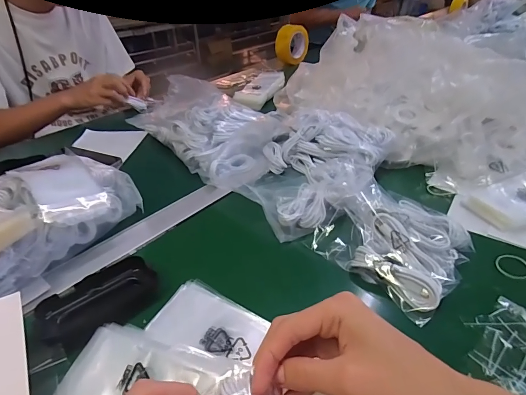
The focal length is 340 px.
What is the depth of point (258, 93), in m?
0.848
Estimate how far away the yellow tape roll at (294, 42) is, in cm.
112.0
